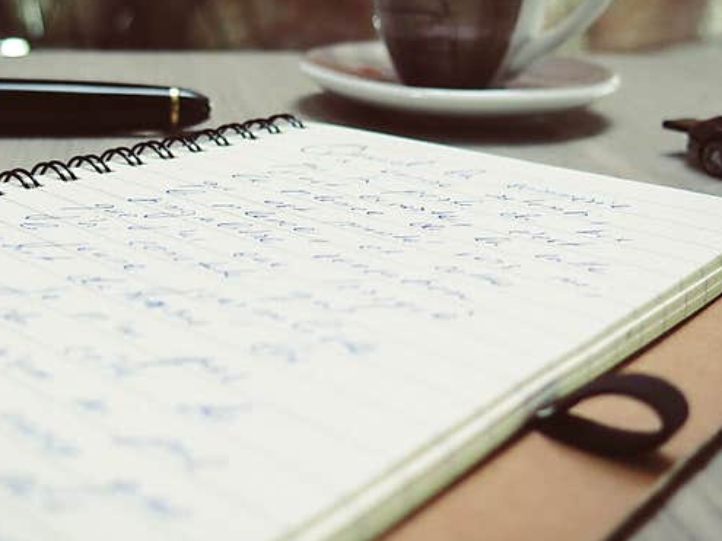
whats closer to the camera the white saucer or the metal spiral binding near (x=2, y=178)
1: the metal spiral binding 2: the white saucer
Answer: 1
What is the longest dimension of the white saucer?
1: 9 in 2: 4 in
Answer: 2
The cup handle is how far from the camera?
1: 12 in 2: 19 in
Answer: 2
